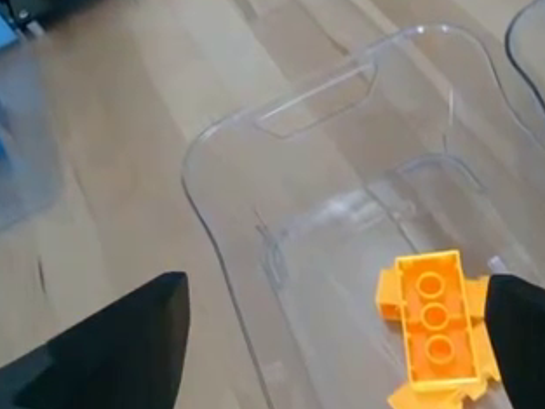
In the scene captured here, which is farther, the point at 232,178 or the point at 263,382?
the point at 232,178

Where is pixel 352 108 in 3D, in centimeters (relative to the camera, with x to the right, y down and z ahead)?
(5.9, -7.1, 41.4)

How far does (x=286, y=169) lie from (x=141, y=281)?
0.129m

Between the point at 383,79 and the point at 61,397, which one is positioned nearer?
the point at 61,397

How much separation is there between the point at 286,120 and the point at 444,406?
232mm

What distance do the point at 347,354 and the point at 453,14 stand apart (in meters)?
0.269

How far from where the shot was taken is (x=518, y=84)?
381mm

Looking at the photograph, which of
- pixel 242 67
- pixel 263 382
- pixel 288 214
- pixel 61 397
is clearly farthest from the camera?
pixel 242 67

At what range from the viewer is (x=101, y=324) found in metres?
0.081

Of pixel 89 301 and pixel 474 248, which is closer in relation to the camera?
pixel 474 248

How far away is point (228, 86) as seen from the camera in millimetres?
459

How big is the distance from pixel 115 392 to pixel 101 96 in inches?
17.94

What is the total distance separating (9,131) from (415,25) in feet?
1.191

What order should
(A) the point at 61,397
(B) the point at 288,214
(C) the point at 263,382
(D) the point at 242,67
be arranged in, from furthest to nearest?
(D) the point at 242,67
(B) the point at 288,214
(C) the point at 263,382
(A) the point at 61,397

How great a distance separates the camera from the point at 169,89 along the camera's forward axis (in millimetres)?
476

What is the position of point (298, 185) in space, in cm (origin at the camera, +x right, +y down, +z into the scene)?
(1.9, -1.4, 39.7)

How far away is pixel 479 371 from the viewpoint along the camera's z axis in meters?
0.265

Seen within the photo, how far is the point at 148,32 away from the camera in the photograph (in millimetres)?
518

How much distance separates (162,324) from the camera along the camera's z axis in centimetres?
9.5

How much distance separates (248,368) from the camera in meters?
0.342

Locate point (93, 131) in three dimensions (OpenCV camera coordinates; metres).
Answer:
(-0.153, -0.063, 0.480)

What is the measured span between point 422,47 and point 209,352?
269 millimetres

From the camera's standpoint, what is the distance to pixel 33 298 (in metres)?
0.416
